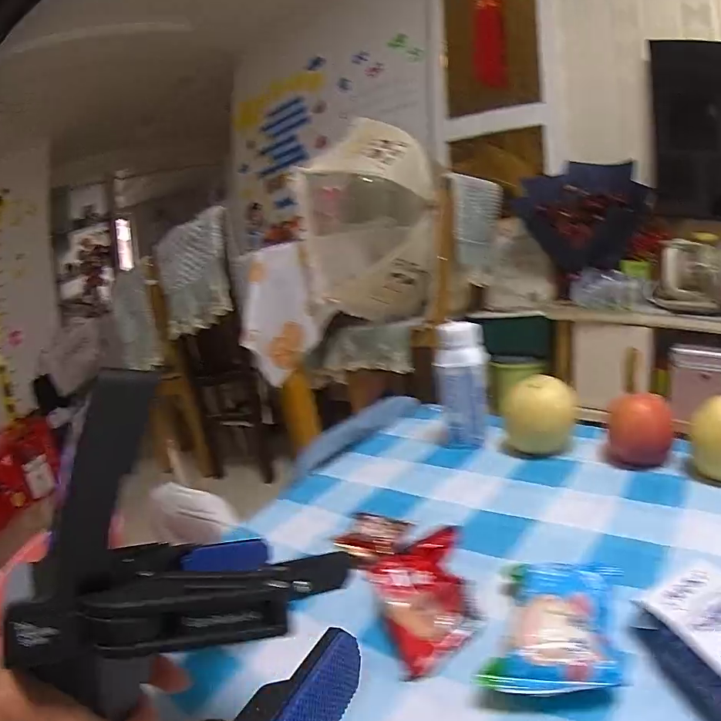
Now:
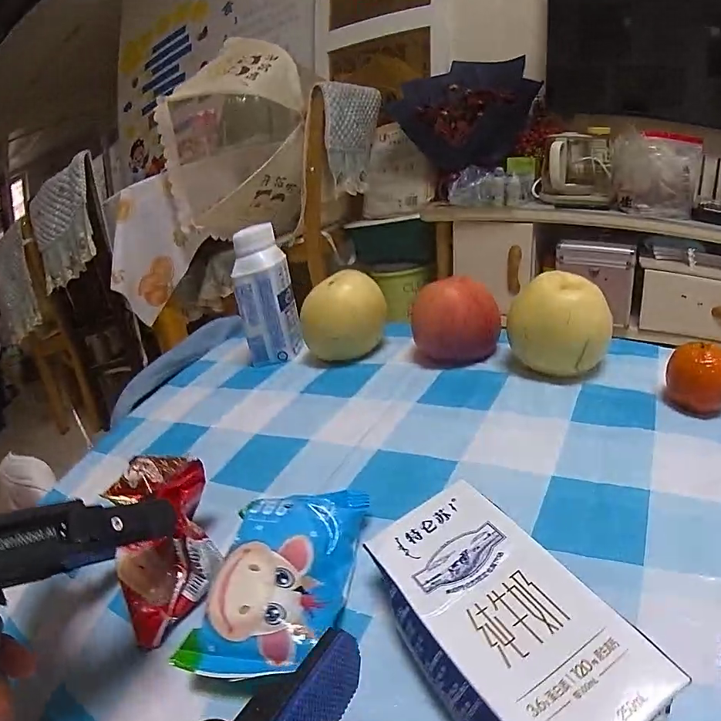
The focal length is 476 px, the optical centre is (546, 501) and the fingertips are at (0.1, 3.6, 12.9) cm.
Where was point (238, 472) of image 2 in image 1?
[474, 540]
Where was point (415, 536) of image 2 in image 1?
[678, 595]
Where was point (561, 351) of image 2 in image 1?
out of view
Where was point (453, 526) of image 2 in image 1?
[708, 589]
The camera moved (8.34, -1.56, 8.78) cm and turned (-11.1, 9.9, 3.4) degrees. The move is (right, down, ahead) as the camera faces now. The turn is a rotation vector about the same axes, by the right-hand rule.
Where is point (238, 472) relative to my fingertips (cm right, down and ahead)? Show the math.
Match in image 1: (474, 540)
Lens distortion: too large to triangulate
Estimated depth ≈ 26.7 cm
Right of the camera ≈ -20.4 cm
Down from the camera ≈ -1.9 cm
Offset = (right, down, depth) - fingertips = (-20.4, -1.9, 26.7) - (0.1, 3.6, 12.9) = (-20.5, -5.5, 13.8) cm
Between the fingers? no
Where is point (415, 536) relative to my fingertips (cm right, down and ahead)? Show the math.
Match in image 1: (678, 595)
Lens distortion: small
Corrected for the turn = (678, 595) rotated by (11.1, -9.9, -3.4) degrees = (593, 495)
Parallax in x = 593 - 415 = 178 px
Pixels from centre = 593 - 546 = 47 px
Depth = (focal length × move right - pixels from centre × move ahead) / parallax = (476 × 8.34 - 47 × 8.78) / 178 = (3969.84 - 412.66) / 178 = 3557.18 / 178 = 20.0 cm
Right of the camera ≈ -5.7 cm
Down from the camera ≈ 1.5 cm
Offset = (right, down, depth) - fingertips = (-5.7, 1.5, 20.0) - (0.1, 3.6, 12.9) = (-5.8, -2.1, 7.1) cm
Between the fingers? no
